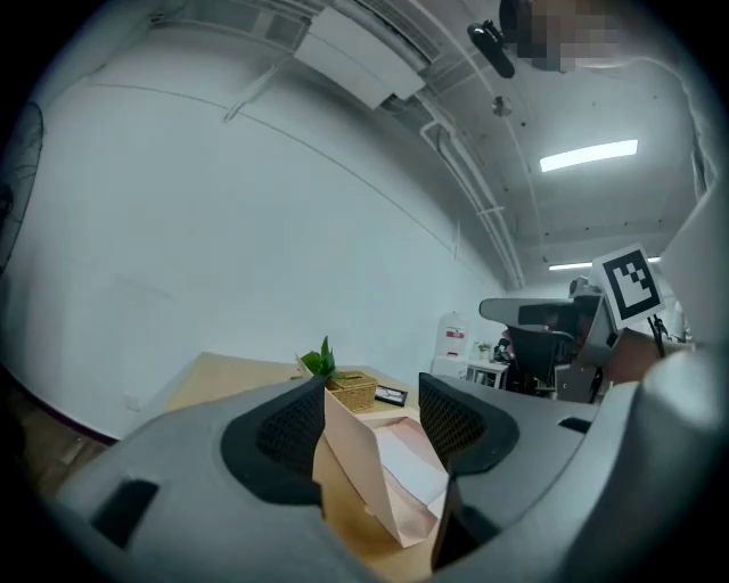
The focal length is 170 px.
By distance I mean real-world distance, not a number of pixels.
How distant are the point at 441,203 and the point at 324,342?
227.8 centimetres

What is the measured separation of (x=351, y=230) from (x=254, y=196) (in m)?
0.643

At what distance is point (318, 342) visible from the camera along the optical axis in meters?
0.982

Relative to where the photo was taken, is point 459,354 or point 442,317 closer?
point 459,354

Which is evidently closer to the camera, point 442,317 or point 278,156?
point 278,156

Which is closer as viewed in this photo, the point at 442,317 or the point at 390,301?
the point at 390,301

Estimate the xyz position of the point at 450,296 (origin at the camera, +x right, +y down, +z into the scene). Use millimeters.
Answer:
(996, 63, 1989)

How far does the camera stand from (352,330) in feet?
3.719

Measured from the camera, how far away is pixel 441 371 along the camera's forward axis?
1561 mm

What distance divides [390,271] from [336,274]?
0.480 metres

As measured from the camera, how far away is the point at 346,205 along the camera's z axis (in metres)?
1.140

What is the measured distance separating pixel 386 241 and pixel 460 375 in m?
1.467

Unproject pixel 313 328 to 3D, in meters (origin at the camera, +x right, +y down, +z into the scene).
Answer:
(-0.324, 0.218, 0.970)

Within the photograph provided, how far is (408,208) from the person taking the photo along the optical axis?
5.151 ft

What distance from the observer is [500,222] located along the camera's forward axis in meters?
2.014

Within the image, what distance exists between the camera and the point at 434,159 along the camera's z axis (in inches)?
80.56

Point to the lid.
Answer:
(368, 473)

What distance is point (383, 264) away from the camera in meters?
1.325
